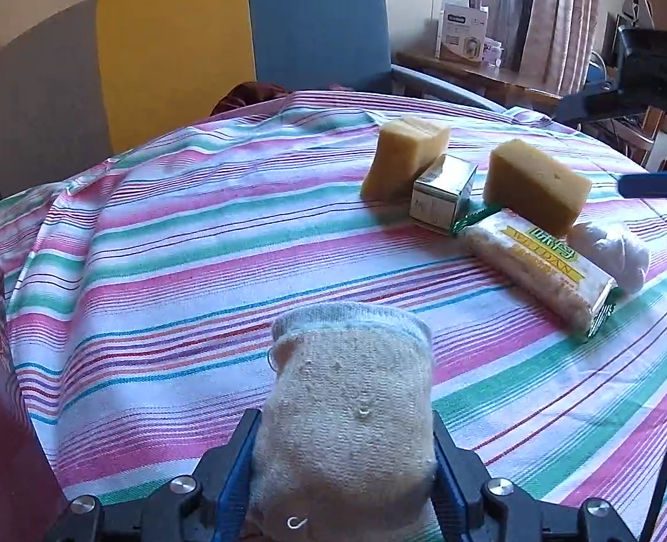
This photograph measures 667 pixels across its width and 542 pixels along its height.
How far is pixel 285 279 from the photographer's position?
0.186 meters

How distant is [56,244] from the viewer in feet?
0.708

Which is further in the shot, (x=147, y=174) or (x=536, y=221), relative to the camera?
(x=147, y=174)

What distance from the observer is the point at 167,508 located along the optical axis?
0.057 meters

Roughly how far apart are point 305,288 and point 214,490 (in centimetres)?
12.3

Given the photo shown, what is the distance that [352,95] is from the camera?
1.442ft

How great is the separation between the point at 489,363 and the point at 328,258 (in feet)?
0.342

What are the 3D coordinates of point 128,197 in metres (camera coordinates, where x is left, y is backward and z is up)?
(0.174, -0.261, 0.069)

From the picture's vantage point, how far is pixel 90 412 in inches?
4.53

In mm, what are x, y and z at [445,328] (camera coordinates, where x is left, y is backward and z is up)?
(-54, -162, -27)

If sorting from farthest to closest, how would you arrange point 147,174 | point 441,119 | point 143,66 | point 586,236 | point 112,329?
1. point 143,66
2. point 441,119
3. point 147,174
4. point 586,236
5. point 112,329

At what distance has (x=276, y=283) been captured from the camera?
18.3 centimetres

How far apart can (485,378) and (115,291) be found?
0.197m

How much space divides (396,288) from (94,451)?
0.164 meters

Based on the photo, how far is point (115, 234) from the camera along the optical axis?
218mm

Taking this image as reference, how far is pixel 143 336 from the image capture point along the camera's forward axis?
0.150m

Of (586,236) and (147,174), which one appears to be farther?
(147,174)

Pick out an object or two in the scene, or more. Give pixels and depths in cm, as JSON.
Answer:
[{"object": "striped tablecloth", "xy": [177, 280], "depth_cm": 18.2}, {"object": "rolled beige sock", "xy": [348, 411], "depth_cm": 8.6}]
